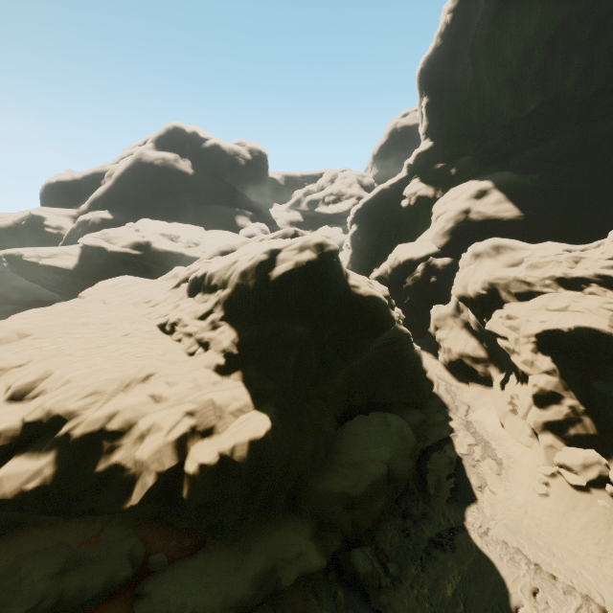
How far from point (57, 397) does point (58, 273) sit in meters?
42.5

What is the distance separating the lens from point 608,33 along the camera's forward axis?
94.3 ft

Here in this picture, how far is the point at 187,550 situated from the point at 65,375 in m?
7.20

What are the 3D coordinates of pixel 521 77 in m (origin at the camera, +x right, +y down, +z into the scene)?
(23.85, -25.45, 34.00)

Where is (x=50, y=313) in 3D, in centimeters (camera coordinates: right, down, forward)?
(-1462, 41, 1748)

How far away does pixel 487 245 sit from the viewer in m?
23.0

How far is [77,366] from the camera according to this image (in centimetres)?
1127

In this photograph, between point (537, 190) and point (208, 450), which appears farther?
point (537, 190)

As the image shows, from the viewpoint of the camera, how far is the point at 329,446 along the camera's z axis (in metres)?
13.4

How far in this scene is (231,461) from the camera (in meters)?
9.06

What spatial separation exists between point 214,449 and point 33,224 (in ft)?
270

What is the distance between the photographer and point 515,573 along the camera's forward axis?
10305 millimetres

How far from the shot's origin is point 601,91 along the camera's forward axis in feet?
101

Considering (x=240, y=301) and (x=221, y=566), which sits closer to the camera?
(x=221, y=566)

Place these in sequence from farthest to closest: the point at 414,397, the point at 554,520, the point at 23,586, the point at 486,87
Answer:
the point at 486,87 > the point at 414,397 > the point at 554,520 > the point at 23,586

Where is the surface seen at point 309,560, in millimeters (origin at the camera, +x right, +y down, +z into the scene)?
(106, 8076, 9734)

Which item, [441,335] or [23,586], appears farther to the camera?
[441,335]

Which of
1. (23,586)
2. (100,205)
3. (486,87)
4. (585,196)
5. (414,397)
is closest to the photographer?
(23,586)

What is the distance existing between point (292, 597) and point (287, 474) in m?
3.25

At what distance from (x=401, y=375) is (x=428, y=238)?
20408mm

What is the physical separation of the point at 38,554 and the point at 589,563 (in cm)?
1800

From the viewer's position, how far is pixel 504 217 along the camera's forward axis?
94.4 feet

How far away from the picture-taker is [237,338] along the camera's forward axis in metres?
12.2
